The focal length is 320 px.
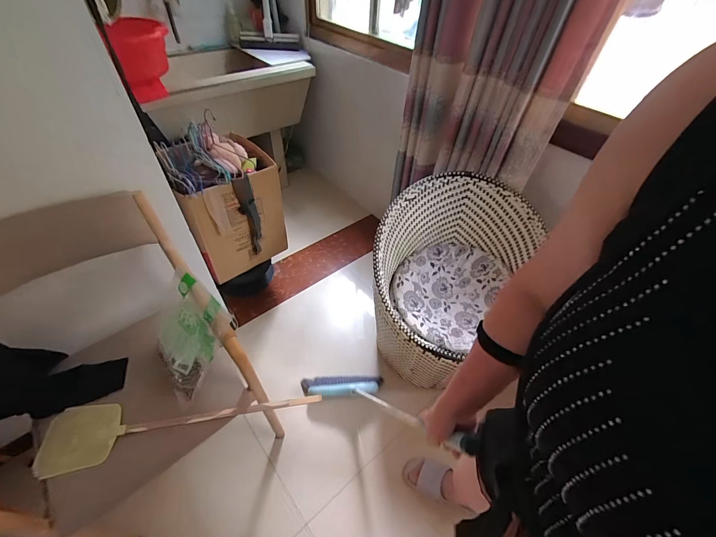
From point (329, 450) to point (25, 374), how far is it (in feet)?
2.98

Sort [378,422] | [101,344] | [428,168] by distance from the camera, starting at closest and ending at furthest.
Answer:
[101,344], [378,422], [428,168]

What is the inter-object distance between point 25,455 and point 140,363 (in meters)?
0.62

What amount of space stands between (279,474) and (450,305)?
0.86 m

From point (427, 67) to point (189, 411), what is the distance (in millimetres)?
1384

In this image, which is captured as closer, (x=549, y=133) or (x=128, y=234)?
(x=128, y=234)

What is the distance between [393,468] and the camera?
1.16 m

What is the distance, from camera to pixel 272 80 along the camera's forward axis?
5.751ft

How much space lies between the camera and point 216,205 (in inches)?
44.41

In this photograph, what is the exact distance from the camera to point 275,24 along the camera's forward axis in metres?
1.92

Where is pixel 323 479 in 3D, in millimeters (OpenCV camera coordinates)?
(-122, 748, 1114)

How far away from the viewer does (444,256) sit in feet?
4.14

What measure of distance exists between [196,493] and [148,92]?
1541mm

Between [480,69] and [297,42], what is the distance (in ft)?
4.44

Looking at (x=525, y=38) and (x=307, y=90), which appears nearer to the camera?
(x=525, y=38)

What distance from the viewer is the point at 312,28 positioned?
5.710 feet

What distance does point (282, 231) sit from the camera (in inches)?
56.25

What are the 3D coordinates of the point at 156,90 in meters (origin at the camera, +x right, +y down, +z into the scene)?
(-0.856, -0.758, 1.341)

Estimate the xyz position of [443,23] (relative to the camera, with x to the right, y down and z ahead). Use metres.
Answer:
(0.302, -0.867, 1.113)

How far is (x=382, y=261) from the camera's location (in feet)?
3.65

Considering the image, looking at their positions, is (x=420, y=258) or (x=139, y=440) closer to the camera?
(x=139, y=440)

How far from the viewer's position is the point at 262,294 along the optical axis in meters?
1.58

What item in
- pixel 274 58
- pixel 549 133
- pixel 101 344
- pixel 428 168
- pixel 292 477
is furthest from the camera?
pixel 274 58
